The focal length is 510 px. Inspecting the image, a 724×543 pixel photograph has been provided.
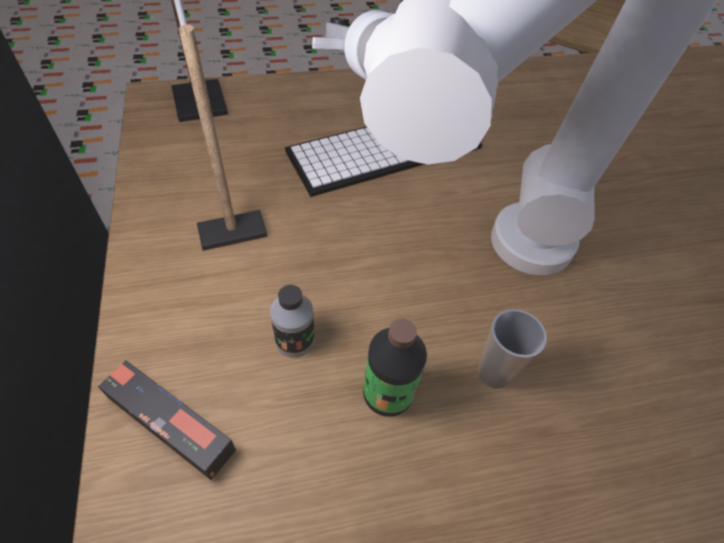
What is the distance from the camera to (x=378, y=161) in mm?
934

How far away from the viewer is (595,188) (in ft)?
3.108

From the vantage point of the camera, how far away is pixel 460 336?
0.744m

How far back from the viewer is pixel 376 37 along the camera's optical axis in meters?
0.456

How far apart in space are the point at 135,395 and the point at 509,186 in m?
0.704

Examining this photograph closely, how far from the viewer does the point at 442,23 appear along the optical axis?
1.252 ft

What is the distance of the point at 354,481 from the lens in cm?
61.5

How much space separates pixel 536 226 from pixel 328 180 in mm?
362

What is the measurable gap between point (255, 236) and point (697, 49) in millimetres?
1212

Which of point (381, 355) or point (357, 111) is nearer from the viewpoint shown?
point (381, 355)

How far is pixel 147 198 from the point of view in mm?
871

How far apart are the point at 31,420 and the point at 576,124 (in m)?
0.973

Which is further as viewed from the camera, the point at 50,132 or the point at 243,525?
the point at 50,132

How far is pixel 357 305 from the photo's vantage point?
76.6cm

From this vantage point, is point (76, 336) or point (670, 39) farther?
point (76, 336)

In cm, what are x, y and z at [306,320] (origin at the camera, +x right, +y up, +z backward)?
(-7.1, -6.3, -64.8)

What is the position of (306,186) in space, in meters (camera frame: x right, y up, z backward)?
(-0.098, 0.149, -0.894)
